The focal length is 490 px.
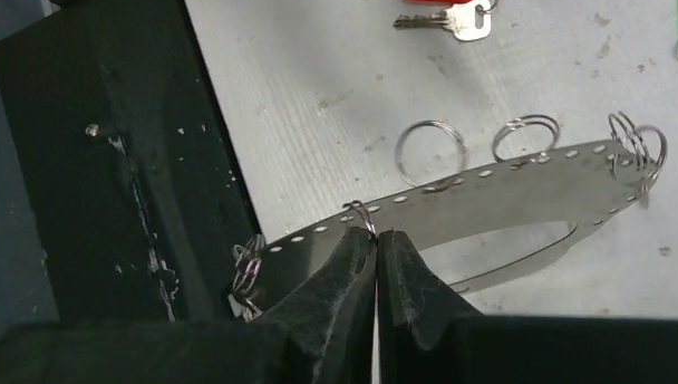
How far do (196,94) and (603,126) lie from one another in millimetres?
232

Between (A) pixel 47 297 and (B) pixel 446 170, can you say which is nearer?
(B) pixel 446 170

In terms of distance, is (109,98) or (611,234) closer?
(611,234)

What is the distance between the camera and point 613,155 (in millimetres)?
154

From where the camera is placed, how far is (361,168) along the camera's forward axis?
10.58 inches

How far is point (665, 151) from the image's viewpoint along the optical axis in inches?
8.96

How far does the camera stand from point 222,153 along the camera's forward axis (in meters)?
0.292

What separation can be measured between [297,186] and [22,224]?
18.2 cm

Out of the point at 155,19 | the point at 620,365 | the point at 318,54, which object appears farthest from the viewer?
the point at 155,19

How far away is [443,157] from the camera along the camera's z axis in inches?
10.13

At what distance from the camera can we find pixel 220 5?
0.301m

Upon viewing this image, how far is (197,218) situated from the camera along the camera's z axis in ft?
0.958

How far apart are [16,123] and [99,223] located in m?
0.093

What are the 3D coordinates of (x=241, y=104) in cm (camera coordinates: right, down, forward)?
(-5.7, -5.2, 29.2)

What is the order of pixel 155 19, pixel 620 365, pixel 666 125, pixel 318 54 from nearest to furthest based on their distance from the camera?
pixel 620 365, pixel 666 125, pixel 318 54, pixel 155 19

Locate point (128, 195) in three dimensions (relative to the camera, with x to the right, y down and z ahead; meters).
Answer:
(-0.126, 0.002, 0.304)

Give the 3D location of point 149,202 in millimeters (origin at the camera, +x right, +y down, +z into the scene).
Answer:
(-112, 6, 300)

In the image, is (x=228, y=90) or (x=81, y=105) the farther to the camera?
(x=81, y=105)

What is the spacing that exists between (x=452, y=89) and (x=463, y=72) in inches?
0.45

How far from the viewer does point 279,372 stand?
0.143 ft

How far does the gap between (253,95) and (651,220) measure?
0.743 feet

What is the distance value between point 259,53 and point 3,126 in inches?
7.08

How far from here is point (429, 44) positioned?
265 mm
